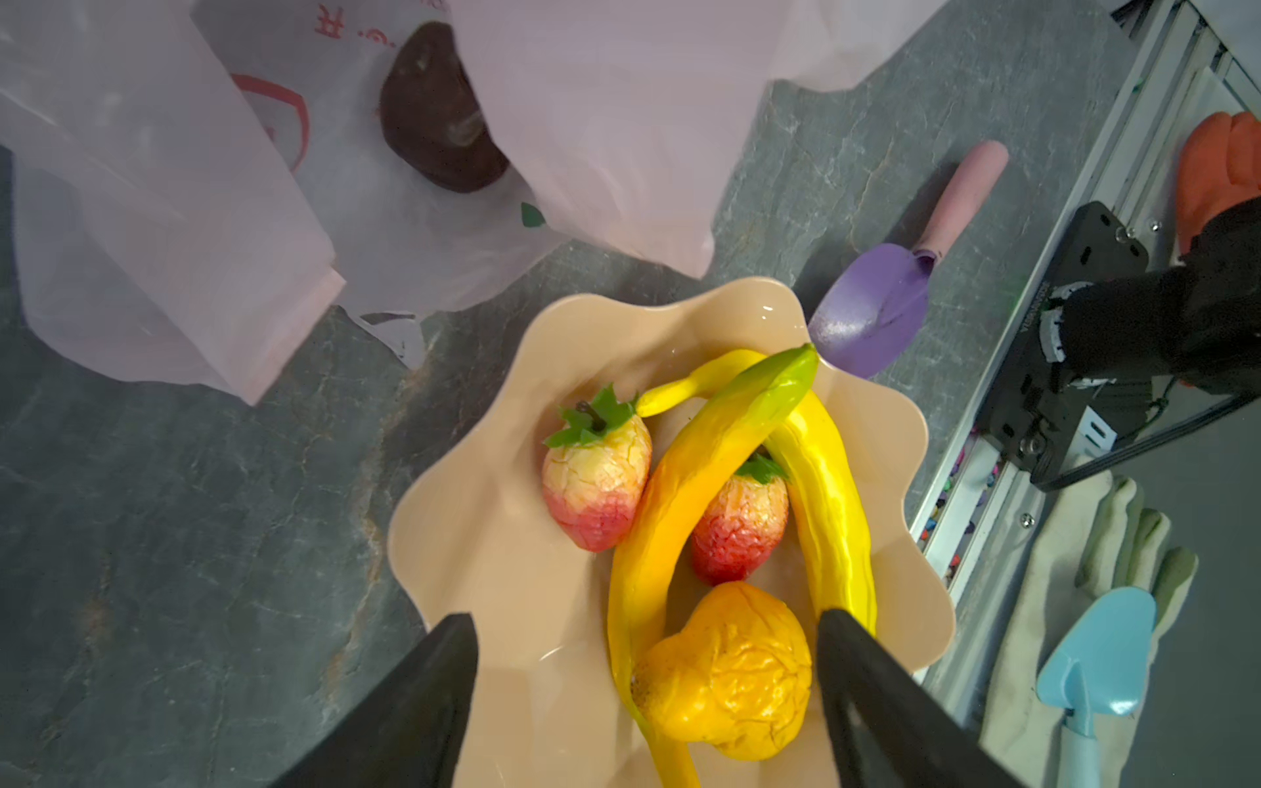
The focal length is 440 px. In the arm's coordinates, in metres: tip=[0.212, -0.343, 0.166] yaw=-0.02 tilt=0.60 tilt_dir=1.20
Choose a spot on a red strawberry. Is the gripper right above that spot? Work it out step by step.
Red strawberry: at (737, 534)
Spot straight below the gripper: (583, 537)
Error right in the picture ≈ 0.076 m
Error up in the picture ≈ -0.005 m
Picture right, in the arm's axes = (cos(yaw), sin(yaw)) = (cos(-0.02), sin(-0.02)) = (1.000, -0.020)
Picture up, in the arm's axes = (-sin(yaw), cos(yaw)) = (0.020, 1.000)
Move = error right × picture right + error up × picture up = 0.076 × (1.000, -0.020) + (-0.005) × (0.020, 1.000) = (0.076, -0.007) m
Goal = tip + move = (0.212, -0.343) + (0.076, -0.007) = (0.288, -0.350) m
Length of the move = √(0.076² + (-0.007)²) = 0.076 m
Lined up (within 0.02 m)? 0.076 ≥ 0.02, so no
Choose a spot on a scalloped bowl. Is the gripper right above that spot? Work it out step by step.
Scalloped bowl: at (483, 556)
Spot straight below the gripper: (583, 537)
Error right in the picture ≈ -0.042 m
Error up in the picture ≈ -0.010 m
Picture right, in the arm's axes = (cos(yaw), sin(yaw)) = (cos(-0.02), sin(-0.02)) = (1.000, -0.020)
Picture up, in the arm's axes = (-sin(yaw), cos(yaw)) = (0.020, 1.000)
Move = error right × picture right + error up × picture up = -0.042 × (1.000, -0.020) + (-0.010) × (0.020, 1.000) = (-0.042, -0.009) m
Goal = tip + move = (0.212, -0.343) + (-0.042, -0.009) = (0.170, -0.352) m
Length of the move = √((-0.042)² + (-0.009)²) = 0.043 m
Lined up (within 0.02 m)? 0.043 ≥ 0.02, so no
